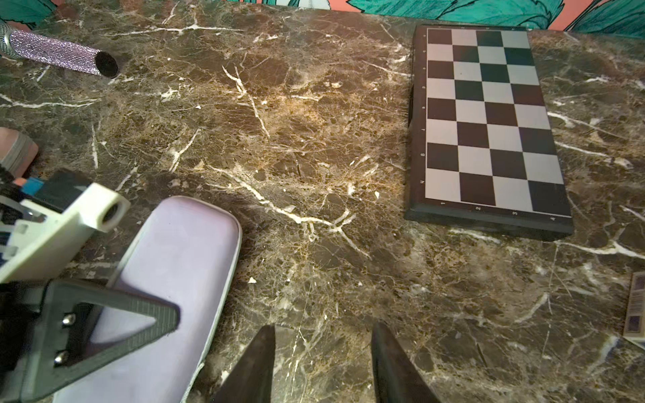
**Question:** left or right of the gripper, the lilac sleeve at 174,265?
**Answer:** left

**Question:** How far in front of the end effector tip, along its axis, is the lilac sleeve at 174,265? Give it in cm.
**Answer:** about 8.5 cm

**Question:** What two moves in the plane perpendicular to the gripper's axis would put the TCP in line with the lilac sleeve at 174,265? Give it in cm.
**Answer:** left: 12.3 cm; down: 3.7 cm

